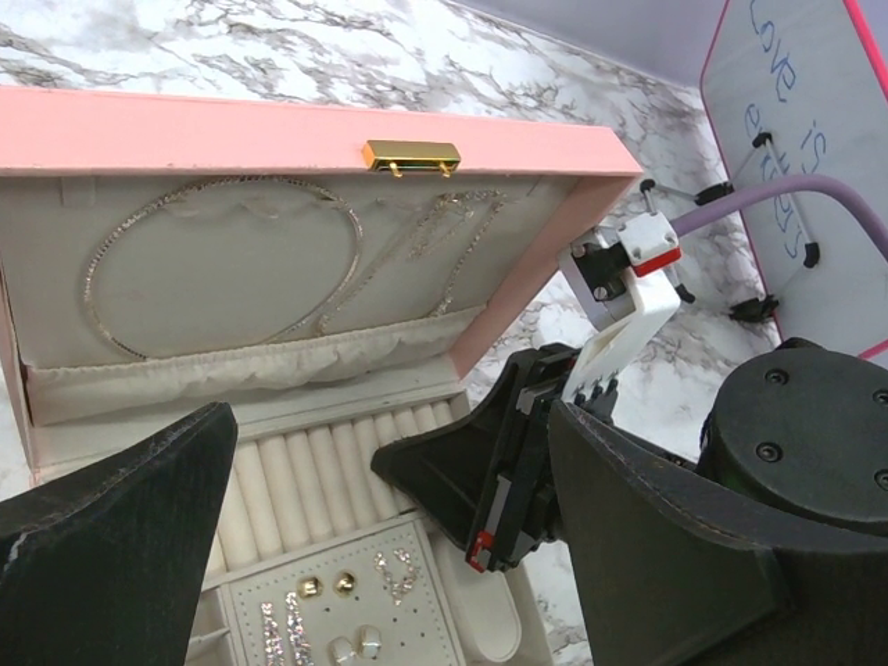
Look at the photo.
### To slide the box located at 272,257 toward the centre of the photo, which side of it should I push, right or left?
left

### In the camera image, does the gold stud located at 308,586 fail to be on the gripper's left?
no

### Gripper yanks the gold stud located at 308,586 sideways, camera view: which way does it go, left or right?
right

